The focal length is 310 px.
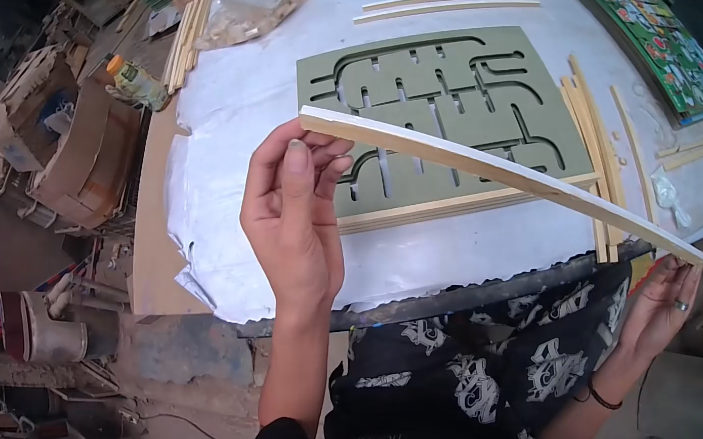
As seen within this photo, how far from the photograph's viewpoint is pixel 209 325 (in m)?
1.086

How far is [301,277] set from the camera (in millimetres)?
211

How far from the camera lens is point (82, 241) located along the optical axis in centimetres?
133.2

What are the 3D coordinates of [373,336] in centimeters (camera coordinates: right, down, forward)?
(3.6, 18.3, 46.5)

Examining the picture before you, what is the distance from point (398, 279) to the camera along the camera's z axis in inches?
15.02

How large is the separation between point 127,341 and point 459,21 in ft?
5.626

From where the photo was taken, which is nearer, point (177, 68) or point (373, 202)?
point (373, 202)

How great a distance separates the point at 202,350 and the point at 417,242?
3.535 ft

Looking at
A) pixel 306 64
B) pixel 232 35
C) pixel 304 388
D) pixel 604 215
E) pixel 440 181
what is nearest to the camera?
pixel 604 215

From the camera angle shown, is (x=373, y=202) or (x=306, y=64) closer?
(x=373, y=202)

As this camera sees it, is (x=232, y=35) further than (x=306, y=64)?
Yes

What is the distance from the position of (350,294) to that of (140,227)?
398 mm

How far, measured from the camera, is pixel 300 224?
202 millimetres

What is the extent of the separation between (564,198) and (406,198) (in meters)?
0.218

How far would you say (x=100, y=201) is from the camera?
2.898 ft

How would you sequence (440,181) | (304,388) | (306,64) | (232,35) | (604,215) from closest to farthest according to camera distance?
1. (604,215)
2. (304,388)
3. (440,181)
4. (306,64)
5. (232,35)

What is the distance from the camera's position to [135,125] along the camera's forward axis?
1.037 m

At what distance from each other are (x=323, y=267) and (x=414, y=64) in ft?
1.203

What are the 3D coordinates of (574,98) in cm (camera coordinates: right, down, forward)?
(36.1, -19.1, 37.7)

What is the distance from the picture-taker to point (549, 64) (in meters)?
0.402

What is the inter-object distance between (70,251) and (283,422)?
1.785 metres

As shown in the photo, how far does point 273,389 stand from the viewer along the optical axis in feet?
0.956

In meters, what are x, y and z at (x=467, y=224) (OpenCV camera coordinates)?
(0.149, 0.006, 0.383)
